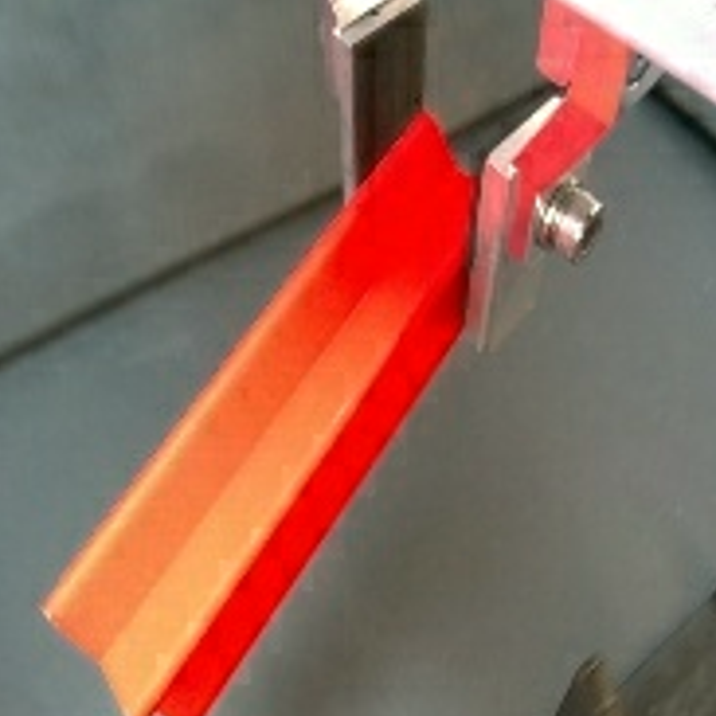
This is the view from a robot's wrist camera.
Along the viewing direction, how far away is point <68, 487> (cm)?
I'd say 23.9 centimeters.
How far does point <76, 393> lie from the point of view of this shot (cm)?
26.1 centimeters or so.
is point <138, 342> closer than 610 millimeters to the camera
yes
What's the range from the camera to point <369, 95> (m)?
0.146 meters from the camera.
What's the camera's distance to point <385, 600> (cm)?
It's about 20.7 centimeters away.
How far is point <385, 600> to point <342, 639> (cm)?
Somewhere around 1.7 centimeters.
